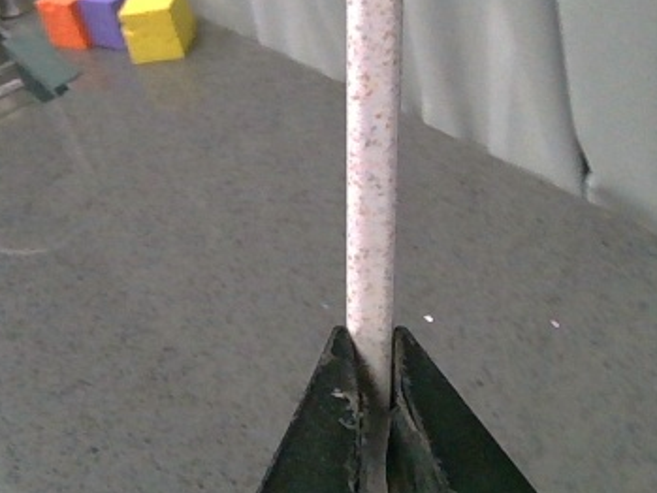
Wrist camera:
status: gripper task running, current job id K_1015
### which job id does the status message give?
it's K_1015

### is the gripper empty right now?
no, it's holding a pale speckled rod.

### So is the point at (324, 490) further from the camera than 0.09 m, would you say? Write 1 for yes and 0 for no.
0

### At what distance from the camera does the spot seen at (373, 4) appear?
0.080 m

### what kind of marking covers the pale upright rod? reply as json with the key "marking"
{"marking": "reddish-brown speckles"}

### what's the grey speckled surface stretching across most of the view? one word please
floor

